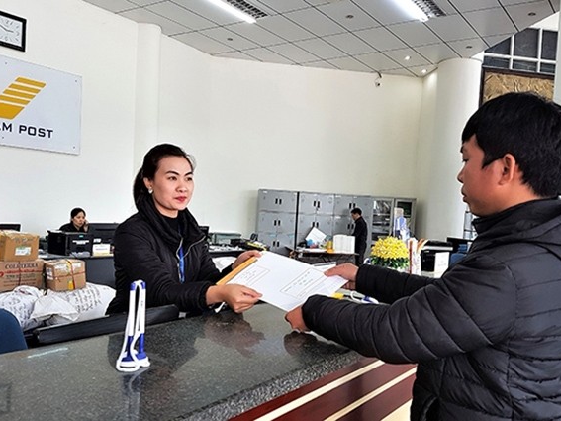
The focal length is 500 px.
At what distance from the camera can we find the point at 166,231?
1774mm

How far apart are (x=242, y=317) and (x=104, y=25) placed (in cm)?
655

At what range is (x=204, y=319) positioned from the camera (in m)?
1.52

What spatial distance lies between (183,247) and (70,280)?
7.26 feet

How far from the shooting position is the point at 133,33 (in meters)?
7.35

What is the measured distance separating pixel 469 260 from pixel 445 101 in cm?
841

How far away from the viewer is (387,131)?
9.91 m

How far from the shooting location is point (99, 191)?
23.1 ft

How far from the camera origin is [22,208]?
20.1 ft

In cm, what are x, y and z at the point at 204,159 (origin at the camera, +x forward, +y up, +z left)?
(891, 90, 136)

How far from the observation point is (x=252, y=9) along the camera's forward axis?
6810mm

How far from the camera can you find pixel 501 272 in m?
0.92

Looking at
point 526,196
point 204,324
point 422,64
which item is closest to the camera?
point 526,196

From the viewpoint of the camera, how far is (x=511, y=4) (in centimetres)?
626

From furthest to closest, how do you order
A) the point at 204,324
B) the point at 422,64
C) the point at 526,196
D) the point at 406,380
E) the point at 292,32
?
the point at 422,64
the point at 292,32
the point at 406,380
the point at 204,324
the point at 526,196

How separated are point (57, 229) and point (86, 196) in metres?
0.65

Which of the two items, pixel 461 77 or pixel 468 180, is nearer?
pixel 468 180

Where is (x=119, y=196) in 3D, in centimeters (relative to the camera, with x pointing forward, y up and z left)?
(736, 20, 238)

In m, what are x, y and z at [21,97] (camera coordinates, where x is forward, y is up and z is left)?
(6.06, 1.37, 3.16)

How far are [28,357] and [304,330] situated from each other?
2.15 ft

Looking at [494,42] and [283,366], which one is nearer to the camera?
[283,366]

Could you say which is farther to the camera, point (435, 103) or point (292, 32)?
point (435, 103)

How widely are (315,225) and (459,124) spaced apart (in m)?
3.10
